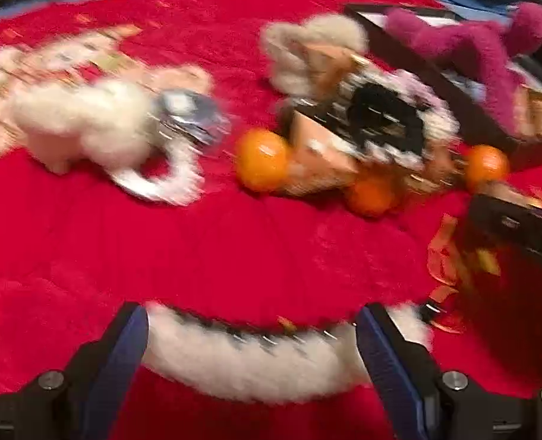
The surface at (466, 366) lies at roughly 0.162 m from the camera.
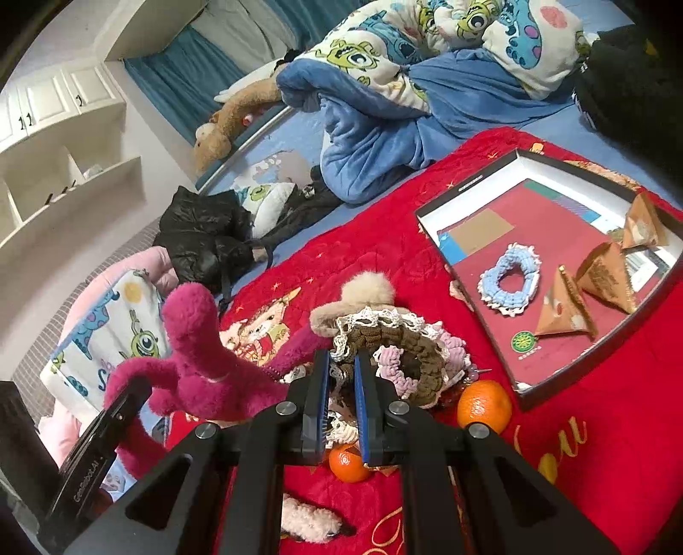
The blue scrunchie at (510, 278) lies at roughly 0.214 m from the camera.
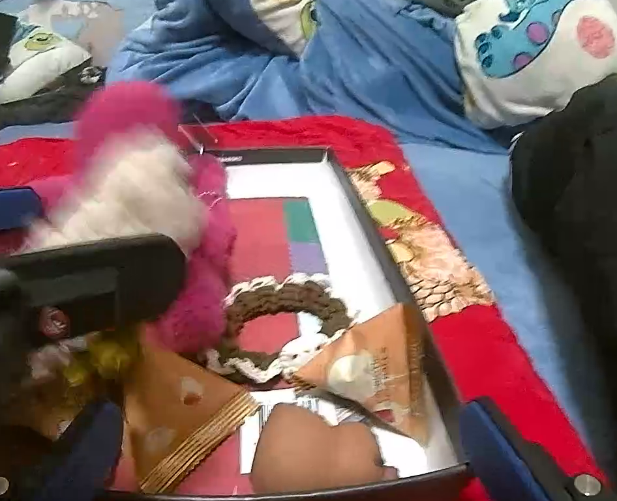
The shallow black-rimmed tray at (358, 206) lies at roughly 0.267 m from the camera.
